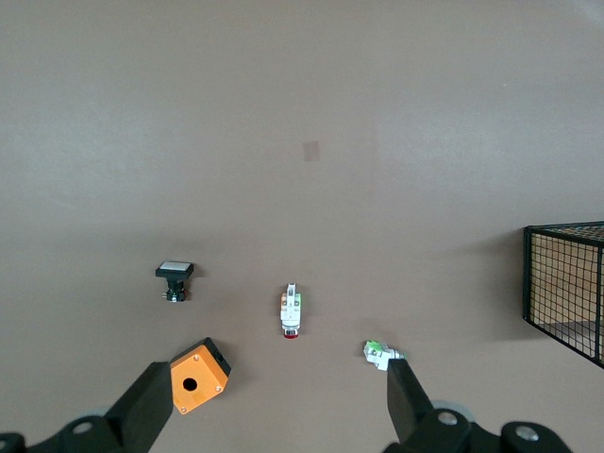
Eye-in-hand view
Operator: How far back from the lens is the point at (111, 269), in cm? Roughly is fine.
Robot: Approximately 58 cm
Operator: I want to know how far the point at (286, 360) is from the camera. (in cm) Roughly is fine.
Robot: Approximately 60 cm
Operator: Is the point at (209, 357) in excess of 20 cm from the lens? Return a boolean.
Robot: True
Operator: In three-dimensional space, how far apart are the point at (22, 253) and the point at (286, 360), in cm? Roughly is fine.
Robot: Approximately 46 cm
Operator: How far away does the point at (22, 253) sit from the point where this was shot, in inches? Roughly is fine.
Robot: Approximately 23 in
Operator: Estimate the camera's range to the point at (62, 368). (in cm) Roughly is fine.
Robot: Approximately 61 cm
